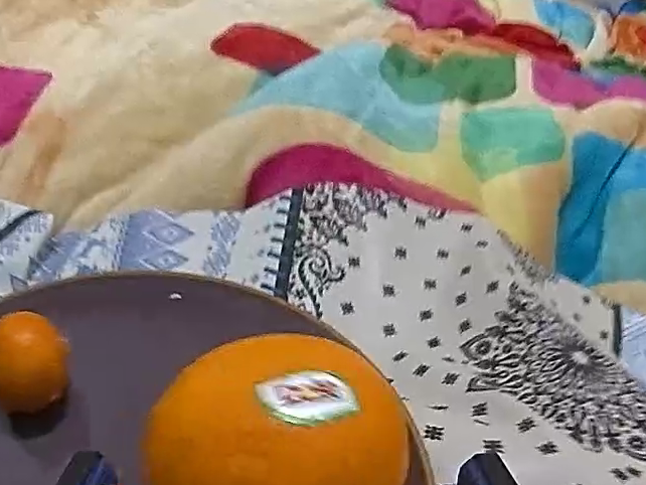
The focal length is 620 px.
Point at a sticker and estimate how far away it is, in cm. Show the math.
Position in the image: (298, 397)
Opposite edges: (264, 408), (348, 387)
Size in the image = √((348 − 264)² + (408 − 387)²) = 87 px
Actual size ≈ 2.0 cm
Depth = focal length × actual size / size in the image = 620 × 2.0 / 87 = 14.3 cm
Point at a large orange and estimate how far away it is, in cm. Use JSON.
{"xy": [276, 447], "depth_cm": 12.8}
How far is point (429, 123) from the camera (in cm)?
42.6
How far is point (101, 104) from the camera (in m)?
0.433
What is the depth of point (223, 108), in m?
0.435
